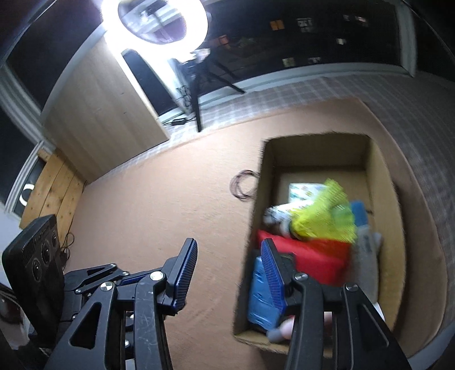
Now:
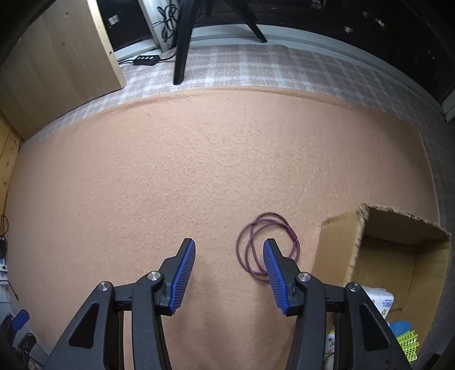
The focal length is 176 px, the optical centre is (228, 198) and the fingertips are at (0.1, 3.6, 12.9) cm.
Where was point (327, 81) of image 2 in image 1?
[279, 102]
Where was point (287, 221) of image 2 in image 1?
[254, 171]
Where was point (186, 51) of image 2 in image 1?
[199, 111]
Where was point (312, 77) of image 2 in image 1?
[270, 104]
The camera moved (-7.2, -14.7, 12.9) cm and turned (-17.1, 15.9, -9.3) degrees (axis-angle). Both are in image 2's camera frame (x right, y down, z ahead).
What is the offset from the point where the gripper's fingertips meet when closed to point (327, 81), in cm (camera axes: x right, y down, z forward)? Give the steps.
Match in image 1: (279, 102)
Lens distortion: too large to triangulate
Depth: about 18.4 cm
Right of the camera: about 14.3 cm
Down from the camera: about -16.9 cm
Offset = (right, down, depth) - fingertips = (14.3, -16.9, 18.4) - (0.1, 3.6, 12.9) = (14.2, -20.5, 5.5) cm
Would closing now pinch that exact spot? no
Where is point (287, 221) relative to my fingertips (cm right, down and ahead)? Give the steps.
Match in image 1: (254, 171)
Lens distortion: small
Without the rotation = (254, 171) rotated by (17.1, -15.9, 9.3) degrees = (214, 114)
Shift in y = 114 - 221 = -107 px
Pixels from centre = 114 - 198 = -84 px
Depth = (focal length * move down - pixels from centre * move ahead) / shift = (176 * (-14.7) - (-84) * 12.9) / (-107) = (-2587.2 - (-1083.6)) / (-107) = -1503.6 / (-107) = 14.1 cm
Right of the camera: about 5.0 cm
Down from the camera: about 2.0 cm
Offset = (right, down, depth) - fingertips = (5.0, 2.0, 14.1) - (0.1, 3.6, 12.9) = (4.9, -1.6, 1.2) cm
Would closing now pinch that exact spot? no
